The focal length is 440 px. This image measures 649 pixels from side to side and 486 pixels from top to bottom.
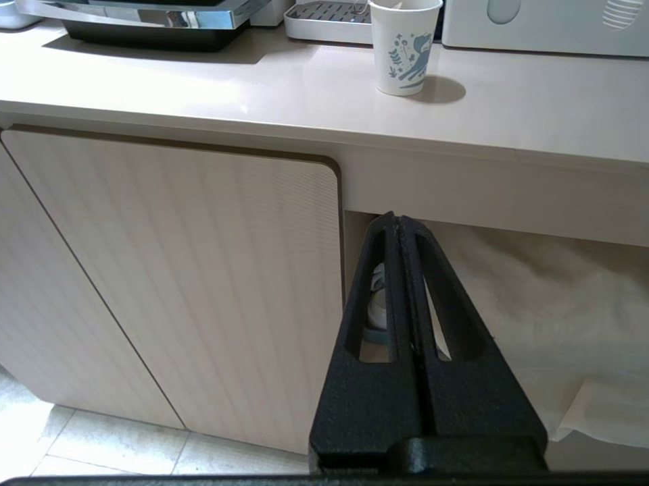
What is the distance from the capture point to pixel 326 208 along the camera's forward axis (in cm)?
49.4

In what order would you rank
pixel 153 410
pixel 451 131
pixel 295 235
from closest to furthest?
pixel 451 131 → pixel 295 235 → pixel 153 410

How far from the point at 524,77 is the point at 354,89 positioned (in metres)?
0.206

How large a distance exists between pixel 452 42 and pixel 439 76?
0.091 metres

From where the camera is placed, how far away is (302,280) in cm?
58.8

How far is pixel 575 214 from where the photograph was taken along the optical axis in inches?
17.04

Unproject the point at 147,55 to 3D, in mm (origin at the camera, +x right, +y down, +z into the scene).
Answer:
(-227, -244, 593)

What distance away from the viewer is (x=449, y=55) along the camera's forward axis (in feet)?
1.848

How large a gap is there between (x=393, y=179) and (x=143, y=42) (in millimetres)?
393

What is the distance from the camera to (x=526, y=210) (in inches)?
17.46

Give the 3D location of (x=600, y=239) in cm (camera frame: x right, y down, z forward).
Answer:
(29.5, -0.4, 44.7)

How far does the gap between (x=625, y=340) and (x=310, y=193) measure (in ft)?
1.818

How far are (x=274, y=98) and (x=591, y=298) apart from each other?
54.7 cm

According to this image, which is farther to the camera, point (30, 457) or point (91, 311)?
point (30, 457)

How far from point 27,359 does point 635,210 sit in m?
1.159

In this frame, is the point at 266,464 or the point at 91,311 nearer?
the point at 91,311

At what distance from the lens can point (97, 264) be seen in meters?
0.682

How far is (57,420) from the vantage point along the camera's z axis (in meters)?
1.176

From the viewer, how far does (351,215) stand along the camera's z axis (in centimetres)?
53.5

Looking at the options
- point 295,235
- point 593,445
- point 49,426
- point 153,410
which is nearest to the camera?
point 295,235

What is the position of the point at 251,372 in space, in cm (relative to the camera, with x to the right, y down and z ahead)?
(-12.9, 23.4, 80.7)

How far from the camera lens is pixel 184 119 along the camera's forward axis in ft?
1.527

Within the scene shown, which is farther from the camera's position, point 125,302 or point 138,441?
point 138,441
